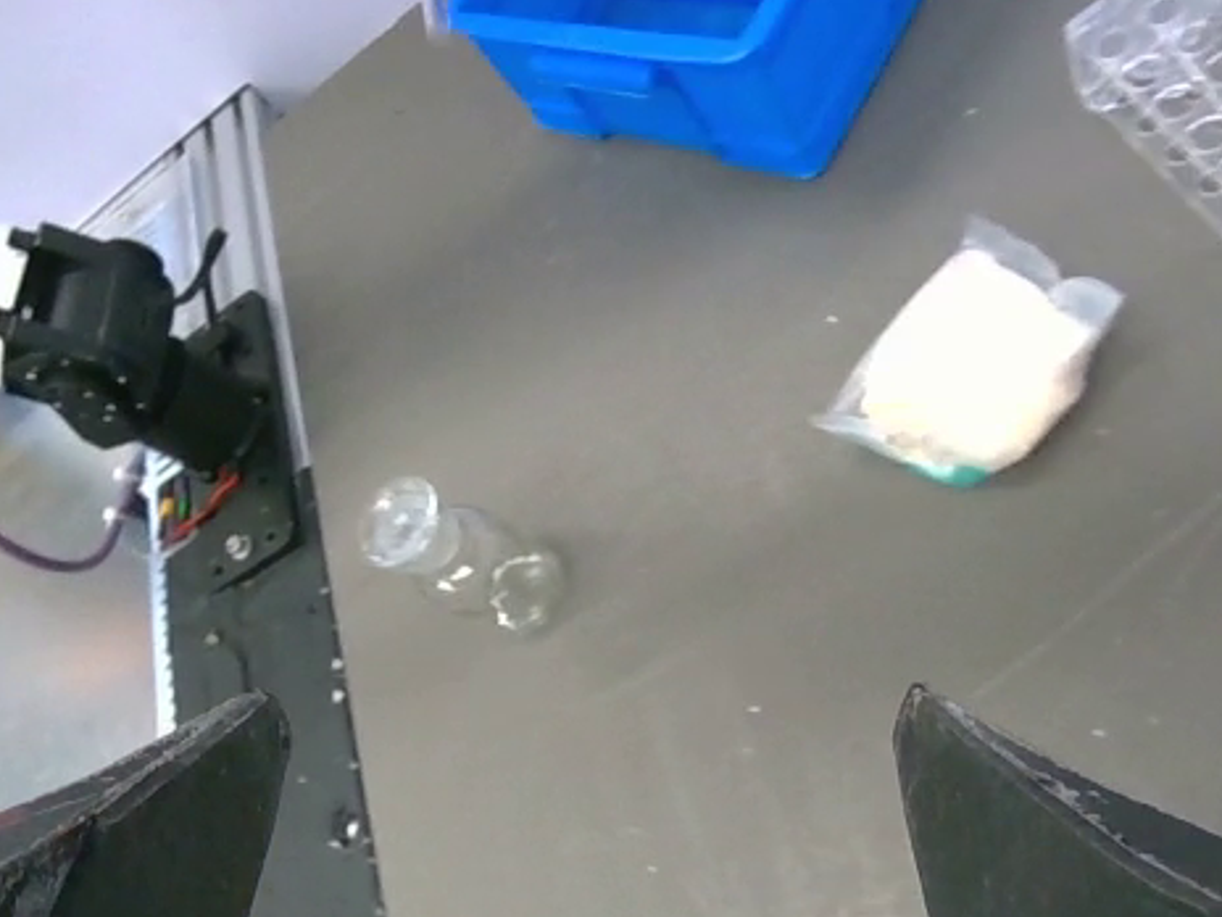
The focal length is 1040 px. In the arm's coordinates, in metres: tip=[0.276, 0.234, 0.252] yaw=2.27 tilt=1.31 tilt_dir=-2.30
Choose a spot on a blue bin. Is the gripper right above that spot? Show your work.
Blue bin: at (741, 51)
Spot straight below the gripper: (929, 890)
Error right in the picture ≈ -0.017 m
Error up in the picture ≈ 0.303 m
Picture right, in the arm's axes = (cos(yaw), sin(yaw)) = (cos(2.27), sin(2.27)) = (-0.644, 0.765)
Picture up, in the arm's axes = (-sin(yaw), cos(yaw)) = (-0.765, -0.644)
Move = error right · picture right + error up · picture up = -0.017 · (-0.644, 0.765) + 0.303 · (-0.765, -0.644) = (-0.221, -0.208) m
Target = tip + move = (0.276, 0.234) + (-0.221, -0.208) = (0.055, 0.026) m
Distance to move = √((-0.221)² + (-0.208)²) = 0.303 m
Lined up (within 0.02 m)? 0.303 ≥ 0.02, so no
